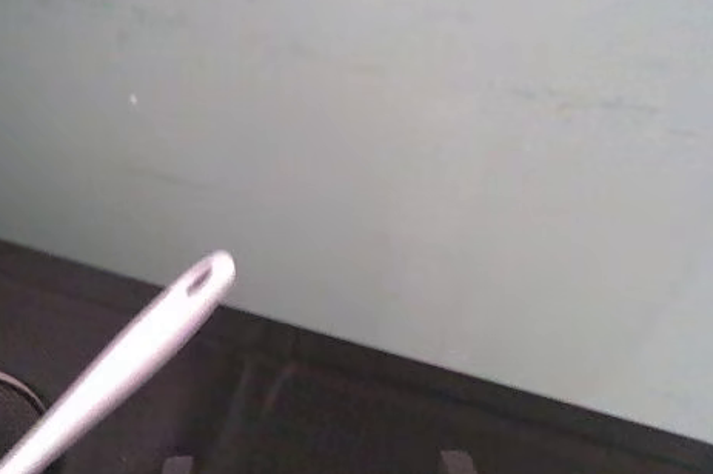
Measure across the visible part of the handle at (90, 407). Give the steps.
Physical size: about 1.3 cm
Edges: (71, 388), (101, 418)
Size in pixels = sqrt((101 - 71)^2 + (418 - 388)^2) = 42 px
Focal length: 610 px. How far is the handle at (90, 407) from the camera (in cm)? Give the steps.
Depth = focal length * physical size / size in pixels = 610 * 1.3 / 42 = 18.9 cm
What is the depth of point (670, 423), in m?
0.739
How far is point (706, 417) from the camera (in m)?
0.723
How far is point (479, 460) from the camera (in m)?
0.351
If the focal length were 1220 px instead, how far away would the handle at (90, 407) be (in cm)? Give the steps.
Depth = focal length * physical size / size in pixels = 1220 * 1.3 / 42 = 37.8 cm
